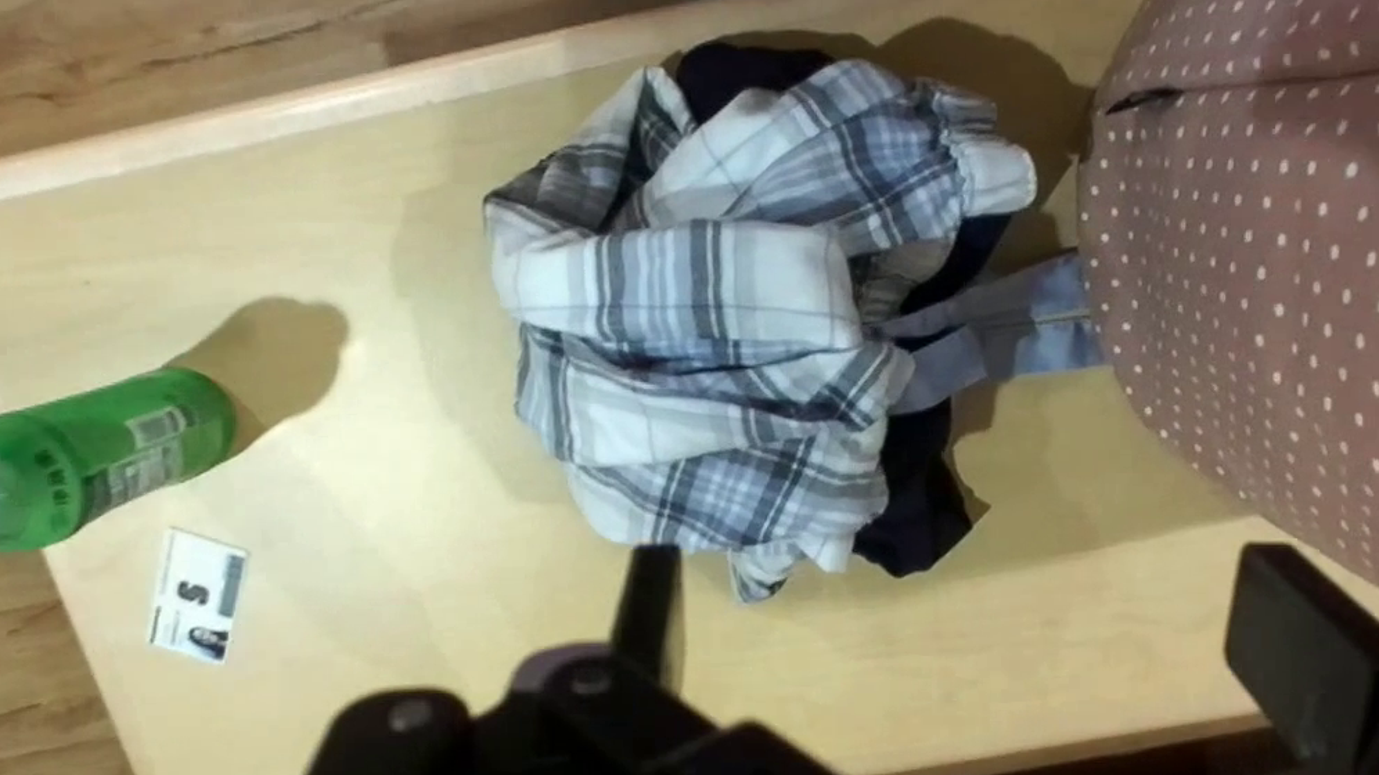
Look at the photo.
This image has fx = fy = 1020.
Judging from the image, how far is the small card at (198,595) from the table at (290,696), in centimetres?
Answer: 8.9 cm or so.
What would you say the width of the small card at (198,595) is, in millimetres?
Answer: I'd estimate 52 mm.
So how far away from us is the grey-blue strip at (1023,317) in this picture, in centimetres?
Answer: Roughly 59.7 cm from the viewpoint.
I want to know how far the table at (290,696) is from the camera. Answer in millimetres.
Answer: The table at (290,696) sits about 684 mm away.
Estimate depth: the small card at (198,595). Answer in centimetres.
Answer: I'd say 66.5 cm.
